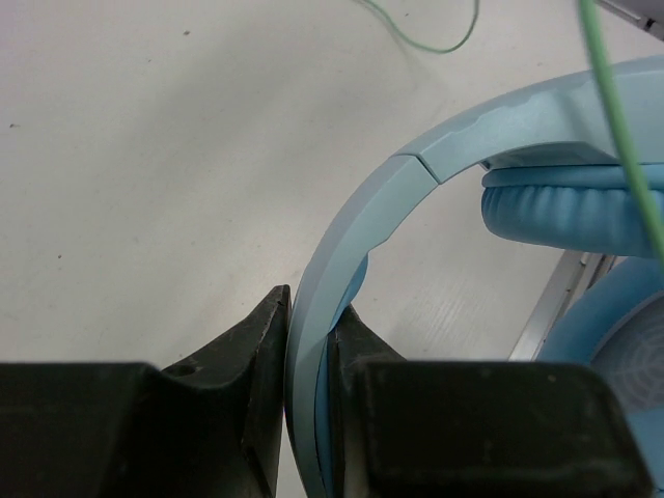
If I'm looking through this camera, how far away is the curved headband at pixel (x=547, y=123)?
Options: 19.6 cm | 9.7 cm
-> 9.7 cm
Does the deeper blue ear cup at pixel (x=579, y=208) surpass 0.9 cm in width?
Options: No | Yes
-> Yes
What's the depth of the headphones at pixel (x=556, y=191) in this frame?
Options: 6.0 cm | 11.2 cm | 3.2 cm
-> 11.2 cm
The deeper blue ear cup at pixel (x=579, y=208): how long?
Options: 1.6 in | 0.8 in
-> 1.6 in
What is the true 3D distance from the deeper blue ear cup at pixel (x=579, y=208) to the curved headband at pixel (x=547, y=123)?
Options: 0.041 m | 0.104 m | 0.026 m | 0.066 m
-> 0.026 m
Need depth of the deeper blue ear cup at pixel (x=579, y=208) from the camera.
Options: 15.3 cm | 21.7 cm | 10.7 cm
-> 10.7 cm
